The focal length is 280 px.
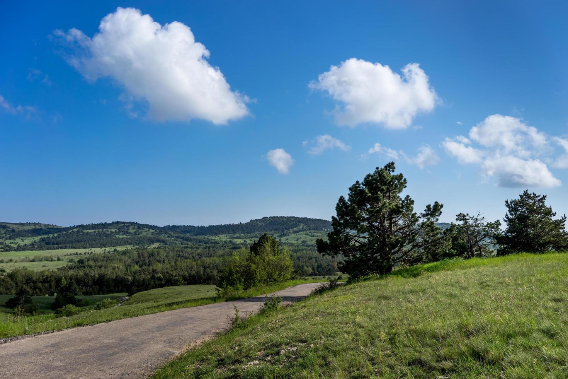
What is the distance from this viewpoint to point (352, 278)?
75.4 ft

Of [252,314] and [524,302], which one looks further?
[252,314]

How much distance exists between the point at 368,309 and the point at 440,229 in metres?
17.9

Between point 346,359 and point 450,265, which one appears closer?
point 346,359

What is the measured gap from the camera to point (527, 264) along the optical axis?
547 inches

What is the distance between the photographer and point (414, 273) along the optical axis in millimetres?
18422

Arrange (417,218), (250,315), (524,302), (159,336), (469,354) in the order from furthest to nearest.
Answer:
(417,218), (250,315), (159,336), (524,302), (469,354)

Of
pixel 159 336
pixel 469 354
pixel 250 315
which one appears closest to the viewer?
pixel 469 354

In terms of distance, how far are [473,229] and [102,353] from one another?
4358 centimetres

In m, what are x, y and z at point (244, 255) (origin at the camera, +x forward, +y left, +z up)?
(36.41, 5.18, -8.59)

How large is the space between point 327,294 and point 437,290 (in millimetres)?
6989

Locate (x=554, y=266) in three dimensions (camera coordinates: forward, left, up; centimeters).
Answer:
(1183, -1138, -323)

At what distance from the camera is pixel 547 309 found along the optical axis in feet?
20.1

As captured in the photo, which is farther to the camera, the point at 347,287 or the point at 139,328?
the point at 347,287

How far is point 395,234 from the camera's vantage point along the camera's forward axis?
23875 millimetres

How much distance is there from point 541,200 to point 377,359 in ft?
171

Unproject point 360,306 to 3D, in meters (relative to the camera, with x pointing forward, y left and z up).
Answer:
(9.60, -2.61, -4.01)

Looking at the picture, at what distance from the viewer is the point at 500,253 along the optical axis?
41.1 metres

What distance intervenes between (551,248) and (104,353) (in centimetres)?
5485

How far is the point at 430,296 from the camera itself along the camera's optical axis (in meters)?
9.51

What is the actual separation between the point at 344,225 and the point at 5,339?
20152mm

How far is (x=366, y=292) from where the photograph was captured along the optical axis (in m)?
13.4

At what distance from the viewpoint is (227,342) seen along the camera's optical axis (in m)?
8.86
